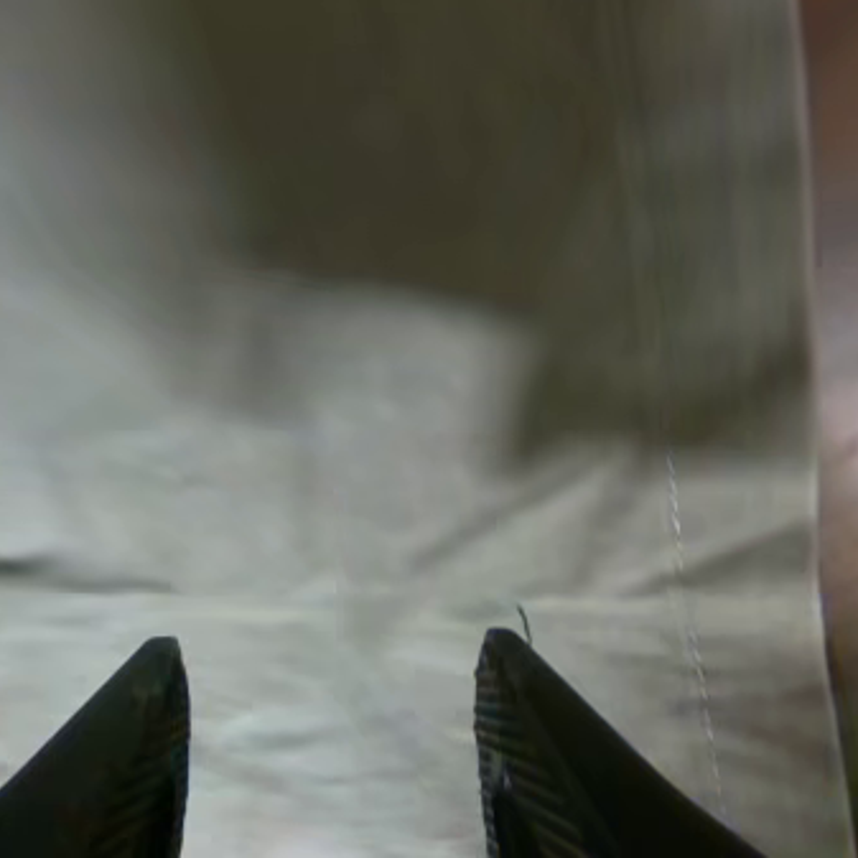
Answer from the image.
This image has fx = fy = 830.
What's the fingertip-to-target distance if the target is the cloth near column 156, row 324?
0.053 m.

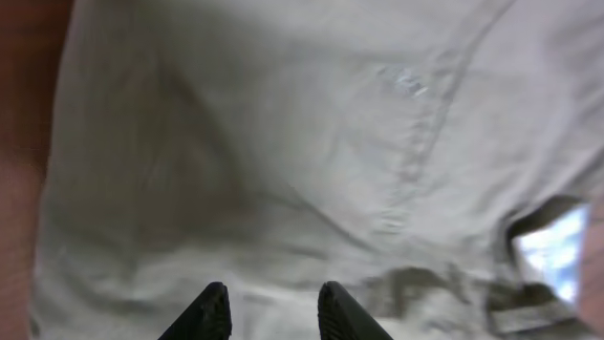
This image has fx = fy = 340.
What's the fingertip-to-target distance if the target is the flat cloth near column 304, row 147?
0.102 m.

